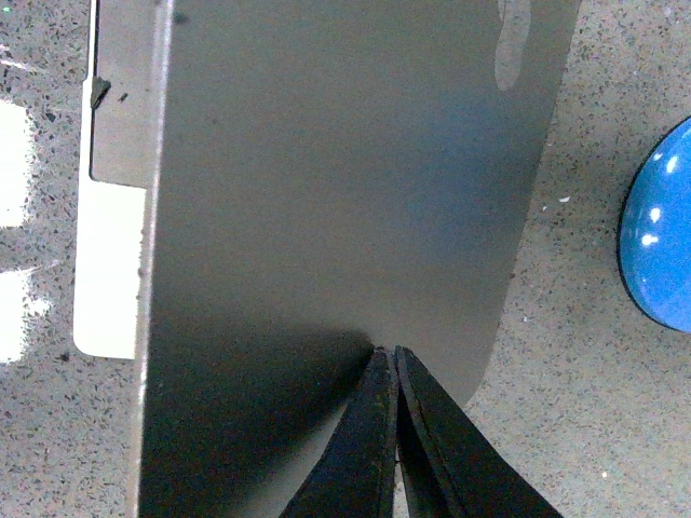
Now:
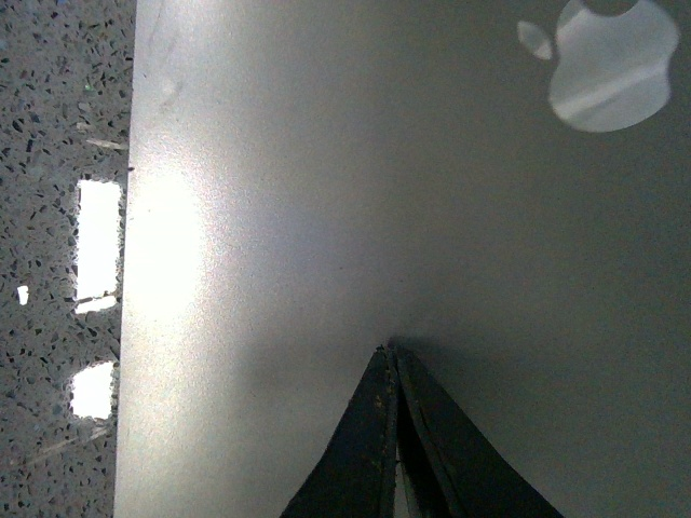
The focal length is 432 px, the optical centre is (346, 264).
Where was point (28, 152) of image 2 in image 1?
[7, 77]
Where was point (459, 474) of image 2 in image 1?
on the gripper
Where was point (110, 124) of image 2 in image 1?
[65, 65]
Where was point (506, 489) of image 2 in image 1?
on the gripper
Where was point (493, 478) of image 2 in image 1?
on the gripper
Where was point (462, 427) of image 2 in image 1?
on the gripper
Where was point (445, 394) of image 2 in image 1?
on the gripper
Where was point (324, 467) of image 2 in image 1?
on the gripper
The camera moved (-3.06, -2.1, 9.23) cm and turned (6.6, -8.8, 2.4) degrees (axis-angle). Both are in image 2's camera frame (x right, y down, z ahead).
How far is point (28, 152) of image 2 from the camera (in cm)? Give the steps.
In image 1: (7, 77)
Lens distortion: small
Corrected for the turn = (7, 77) rotated by (-6.6, 8.8, -2.4) degrees = (108, 159)
Disparity in x = 108 - 28 = 80 px
Pixels from centre = 108 - 346 = -238 px
Depth = (focal length × move right - pixels from centre × move ahead) / disparity = (432 × (-3.06) - (-238) × 9.23) / 80 = (-1321.92 - (-2196.74)) / 80 = 874.82 / 80 = 10.9 cm
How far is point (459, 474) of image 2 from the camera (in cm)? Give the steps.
In image 1: it moves with the camera, so can't triangulate
Estimated depth ≈ 6.3 cm
